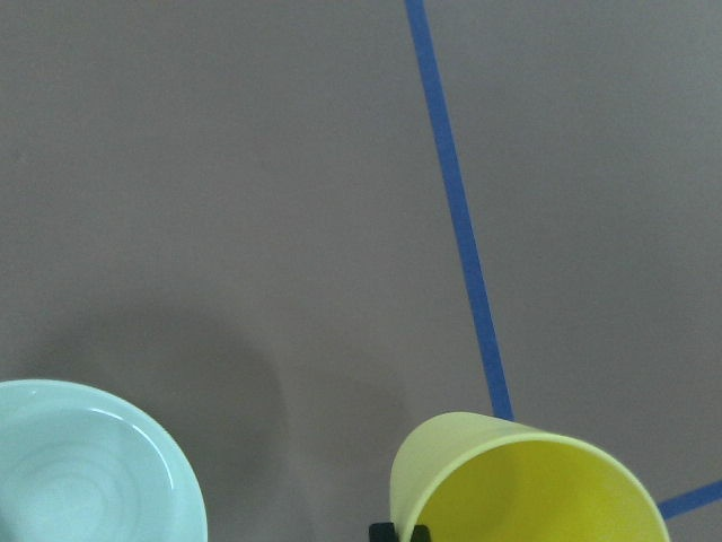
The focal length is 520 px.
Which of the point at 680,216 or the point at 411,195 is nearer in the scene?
the point at 411,195

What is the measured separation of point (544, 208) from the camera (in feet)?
0.915

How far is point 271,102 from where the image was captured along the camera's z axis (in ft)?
0.827

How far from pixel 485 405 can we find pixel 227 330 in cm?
13.1

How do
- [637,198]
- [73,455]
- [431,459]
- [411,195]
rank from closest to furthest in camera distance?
1. [431,459]
2. [73,455]
3. [411,195]
4. [637,198]

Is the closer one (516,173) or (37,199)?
(37,199)

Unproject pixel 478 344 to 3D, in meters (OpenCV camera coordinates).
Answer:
(0.059, 0.036, 0.264)

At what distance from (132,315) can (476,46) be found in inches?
8.60

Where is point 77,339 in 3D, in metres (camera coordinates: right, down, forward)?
(-0.122, 0.028, 0.224)

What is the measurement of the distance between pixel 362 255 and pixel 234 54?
11.4 centimetres

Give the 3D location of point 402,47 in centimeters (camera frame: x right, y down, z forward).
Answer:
(2.1, -11.6, 27.0)

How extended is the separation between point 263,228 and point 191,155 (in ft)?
0.153

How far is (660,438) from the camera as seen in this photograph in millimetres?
282

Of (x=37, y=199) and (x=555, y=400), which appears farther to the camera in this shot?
(x=555, y=400)

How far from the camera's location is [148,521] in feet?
0.723

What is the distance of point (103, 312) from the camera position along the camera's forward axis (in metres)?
0.228

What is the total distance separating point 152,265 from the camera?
23.4 centimetres

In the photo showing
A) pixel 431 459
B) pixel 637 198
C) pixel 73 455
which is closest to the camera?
pixel 431 459

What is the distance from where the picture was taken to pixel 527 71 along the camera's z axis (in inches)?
11.20

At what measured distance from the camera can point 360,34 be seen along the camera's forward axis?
0.265 m

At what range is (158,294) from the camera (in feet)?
0.765

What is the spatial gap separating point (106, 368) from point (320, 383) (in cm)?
9.3

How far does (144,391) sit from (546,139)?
0.236 m
